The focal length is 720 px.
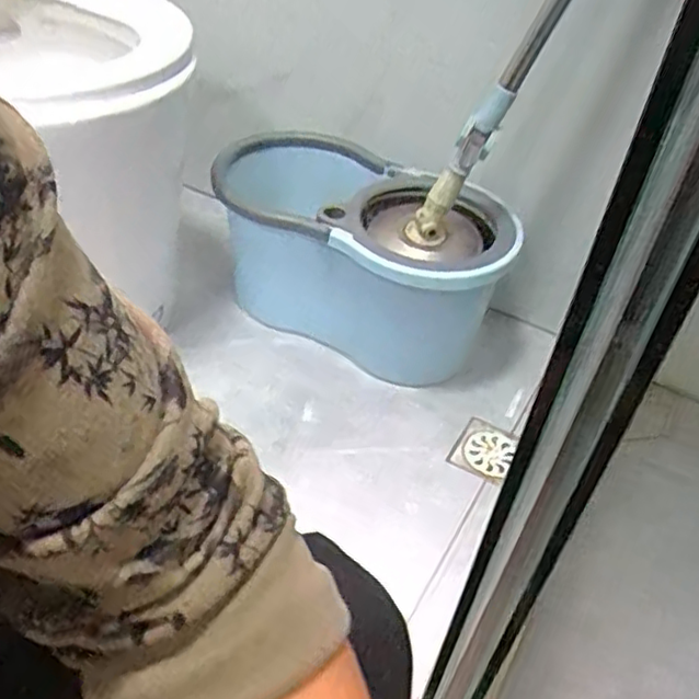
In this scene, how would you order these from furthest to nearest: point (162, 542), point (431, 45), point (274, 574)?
point (431, 45)
point (274, 574)
point (162, 542)

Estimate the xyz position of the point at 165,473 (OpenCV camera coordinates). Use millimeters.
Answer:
(-57, 39, 223)

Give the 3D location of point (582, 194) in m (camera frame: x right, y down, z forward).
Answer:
(0.336, -0.224, 1.037)

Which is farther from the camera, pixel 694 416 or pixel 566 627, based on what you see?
pixel 694 416

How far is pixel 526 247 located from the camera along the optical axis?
4.248ft

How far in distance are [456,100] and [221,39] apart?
1.802 feet

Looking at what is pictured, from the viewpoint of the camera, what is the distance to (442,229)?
0.967m

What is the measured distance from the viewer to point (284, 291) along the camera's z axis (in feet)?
3.448

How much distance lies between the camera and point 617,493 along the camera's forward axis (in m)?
0.951

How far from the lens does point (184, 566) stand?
0.234 metres

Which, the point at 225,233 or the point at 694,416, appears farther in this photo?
the point at 225,233

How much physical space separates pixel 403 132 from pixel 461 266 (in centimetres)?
24.7

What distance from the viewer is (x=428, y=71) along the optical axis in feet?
2.944

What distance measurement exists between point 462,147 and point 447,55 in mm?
110

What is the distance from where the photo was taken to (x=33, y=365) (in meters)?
0.185

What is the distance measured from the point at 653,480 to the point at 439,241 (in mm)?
432

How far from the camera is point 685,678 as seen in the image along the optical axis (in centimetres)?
76.4

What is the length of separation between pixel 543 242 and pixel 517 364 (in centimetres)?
30.2

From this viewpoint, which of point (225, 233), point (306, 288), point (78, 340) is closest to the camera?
point (78, 340)

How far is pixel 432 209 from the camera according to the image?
3.088 ft

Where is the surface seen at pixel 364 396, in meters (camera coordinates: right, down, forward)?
(0.022, 0.069, 1.059)

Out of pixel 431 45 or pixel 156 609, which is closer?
pixel 156 609

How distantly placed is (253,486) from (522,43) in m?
0.637
